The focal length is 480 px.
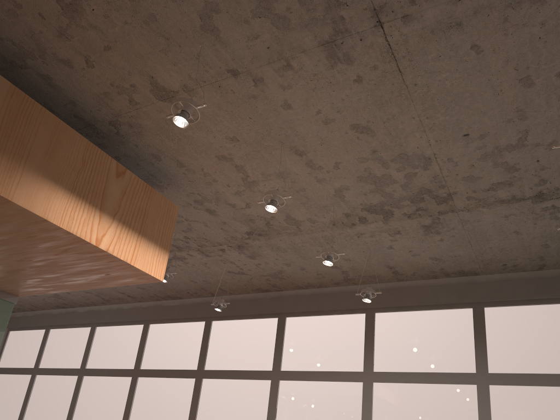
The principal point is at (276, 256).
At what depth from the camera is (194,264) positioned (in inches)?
199

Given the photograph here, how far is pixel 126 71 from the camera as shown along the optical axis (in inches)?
101

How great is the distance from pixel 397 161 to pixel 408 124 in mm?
358

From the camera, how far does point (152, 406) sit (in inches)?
227

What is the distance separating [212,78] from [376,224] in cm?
183

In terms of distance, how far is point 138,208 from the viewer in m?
3.12

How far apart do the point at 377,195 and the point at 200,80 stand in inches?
58.7

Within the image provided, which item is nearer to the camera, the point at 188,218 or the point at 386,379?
the point at 188,218

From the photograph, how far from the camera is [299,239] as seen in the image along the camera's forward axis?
4222mm

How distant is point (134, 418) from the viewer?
19.1 feet

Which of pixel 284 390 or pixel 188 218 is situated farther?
pixel 284 390

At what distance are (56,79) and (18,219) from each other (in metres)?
0.81

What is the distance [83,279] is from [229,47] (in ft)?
6.34

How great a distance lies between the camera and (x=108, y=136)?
313 centimetres

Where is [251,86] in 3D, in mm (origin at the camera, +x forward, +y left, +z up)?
(2562, 133, 906)

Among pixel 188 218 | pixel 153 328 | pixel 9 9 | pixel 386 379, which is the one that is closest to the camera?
pixel 9 9

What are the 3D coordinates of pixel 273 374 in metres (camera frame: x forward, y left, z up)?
(5.14, 0.04, -1.25)

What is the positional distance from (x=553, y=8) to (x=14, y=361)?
797 centimetres

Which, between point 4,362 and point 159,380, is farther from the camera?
point 4,362

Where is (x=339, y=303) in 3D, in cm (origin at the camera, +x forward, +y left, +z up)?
(505, -66, -49)

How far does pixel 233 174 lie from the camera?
3.37 metres

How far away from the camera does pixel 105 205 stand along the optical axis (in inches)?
114

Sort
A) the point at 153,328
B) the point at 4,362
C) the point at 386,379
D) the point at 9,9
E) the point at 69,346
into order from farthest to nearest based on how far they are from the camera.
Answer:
1. the point at 4,362
2. the point at 69,346
3. the point at 153,328
4. the point at 386,379
5. the point at 9,9
